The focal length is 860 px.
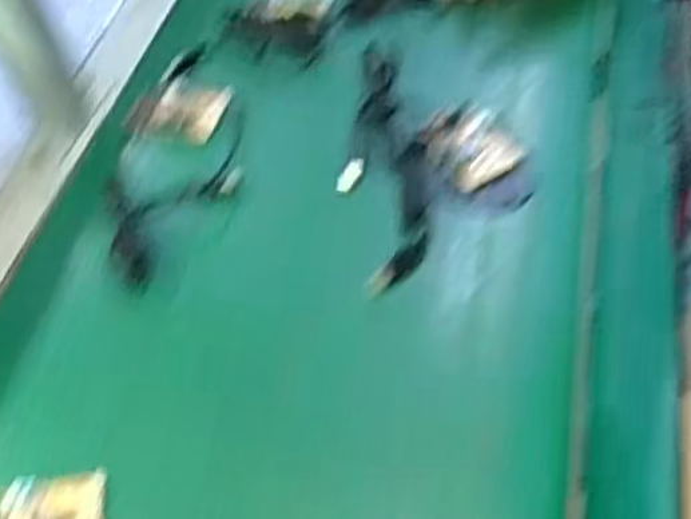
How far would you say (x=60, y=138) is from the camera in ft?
2.378

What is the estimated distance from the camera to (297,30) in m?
0.796

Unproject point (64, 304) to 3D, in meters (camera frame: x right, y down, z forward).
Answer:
(-0.196, 0.031, 0.611)

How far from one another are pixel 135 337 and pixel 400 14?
0.404 meters

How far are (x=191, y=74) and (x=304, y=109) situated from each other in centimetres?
11.1

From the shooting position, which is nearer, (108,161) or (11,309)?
(11,309)

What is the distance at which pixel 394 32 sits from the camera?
78.6 cm

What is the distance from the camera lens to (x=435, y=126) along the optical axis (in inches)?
26.85

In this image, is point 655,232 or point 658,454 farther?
point 655,232

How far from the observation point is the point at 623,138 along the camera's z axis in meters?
0.662

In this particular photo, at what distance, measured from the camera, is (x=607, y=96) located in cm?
69.3

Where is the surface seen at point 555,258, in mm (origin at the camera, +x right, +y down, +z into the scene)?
(146, 0, 590)

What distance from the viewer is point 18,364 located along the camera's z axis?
0.585m

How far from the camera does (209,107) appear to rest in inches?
29.02

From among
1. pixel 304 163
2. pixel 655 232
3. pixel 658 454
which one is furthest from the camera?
pixel 304 163

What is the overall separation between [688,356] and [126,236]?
0.488m

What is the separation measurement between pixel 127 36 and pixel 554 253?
0.468 metres

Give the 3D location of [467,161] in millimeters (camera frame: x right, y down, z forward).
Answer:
(93, -75, 652)

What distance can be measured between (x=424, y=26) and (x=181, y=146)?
254 mm

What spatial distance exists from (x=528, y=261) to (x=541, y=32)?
10.56 inches

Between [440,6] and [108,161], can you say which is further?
[440,6]

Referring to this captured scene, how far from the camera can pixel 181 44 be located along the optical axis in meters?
0.796

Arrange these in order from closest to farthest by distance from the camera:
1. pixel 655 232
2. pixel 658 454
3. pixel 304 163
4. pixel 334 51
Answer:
pixel 658 454 < pixel 655 232 < pixel 304 163 < pixel 334 51
